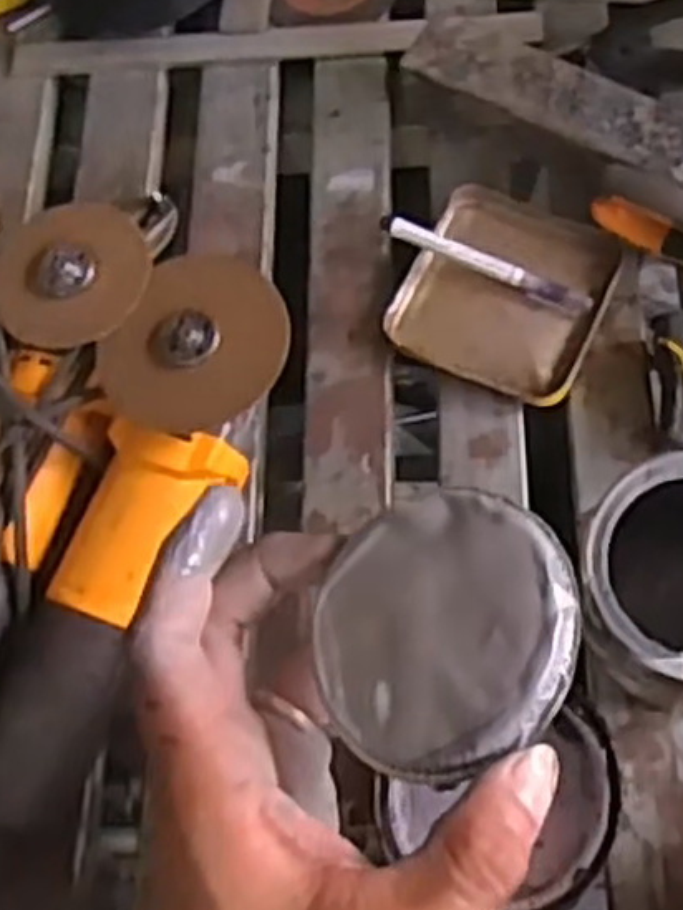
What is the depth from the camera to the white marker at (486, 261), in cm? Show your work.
Edges: (383, 219), (587, 310)
Physical span parallel to the image plane ≈ 13.4 cm
Span in pixels = √((587 − 383)² + (310 − 219)²) = 223 px
Focal length ≈ 1160 px
Depth = focal length × physical span ÷ span in pixels = 1160 × 13.4 ÷ 223 = 69.7 cm
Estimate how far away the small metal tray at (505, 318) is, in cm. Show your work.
Edges: (413, 259), (592, 342)
Physical span parallel to the image plane ≈ 11.9 cm
Span in pixels = √((592 − 413)² + (342 − 259)²) = 197 px
Depth = focal length × physical span ÷ span in pixels = 1160 × 11.9 ÷ 197 = 70.1 cm
